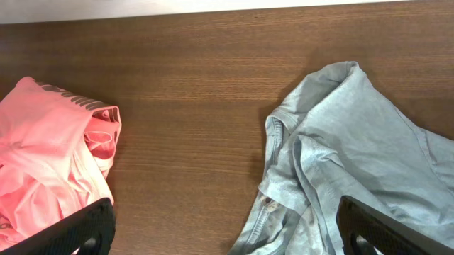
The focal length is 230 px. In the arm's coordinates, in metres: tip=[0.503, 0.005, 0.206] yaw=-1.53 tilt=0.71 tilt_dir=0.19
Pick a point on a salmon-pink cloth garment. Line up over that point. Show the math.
Salmon-pink cloth garment: at (60, 127)
Going straight down, the gripper lands at: (247, 193)
Error right in the picture ≈ -0.231 m
Error up in the picture ≈ 0.079 m
Picture right, in the arm's axes = (cos(yaw), sin(yaw)) = (cos(-1.53), sin(-1.53)) = (0.041, -0.999)
Picture up, in the arm's axes = (-sin(yaw), cos(yaw)) = (0.999, 0.041)
Move = error right × picture right + error up × picture up = -0.231 × (0.041, -0.999) + 0.079 × (0.999, 0.041) = (0.069, 0.234) m
Target = tip + move = (0.503, 0.005) + (0.069, 0.234) = (0.572, 0.239) m
Distance to move = √(0.069² + 0.234²) = 0.244 m
Lined up before the move (within 0.02 m)? 0.244 ≥ 0.02, so no
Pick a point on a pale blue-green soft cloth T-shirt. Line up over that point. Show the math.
Pale blue-green soft cloth T-shirt: at (349, 149)
Going straight down, the gripper lands at: (247, 193)
Error right in the picture ≈ 0.127 m
Error up in the picture ≈ 0.054 m
Picture right, in the arm's axes = (cos(yaw), sin(yaw)) = (cos(-1.53), sin(-1.53)) = (0.041, -0.999)
Picture up, in the arm's axes = (-sin(yaw), cos(yaw)) = (0.999, 0.041)
Move = error right × picture right + error up × picture up = 0.127 × (0.041, -0.999) + 0.054 × (0.999, 0.041) = (0.059, -0.125) m
Target = tip + move = (0.503, 0.005) + (0.059, -0.125) = (0.562, -0.120) m
Distance to move = √(0.059² + (-0.125)²) = 0.138 m
Lined up before the move (within 0.02 m)? 0.138 ≥ 0.02, so no
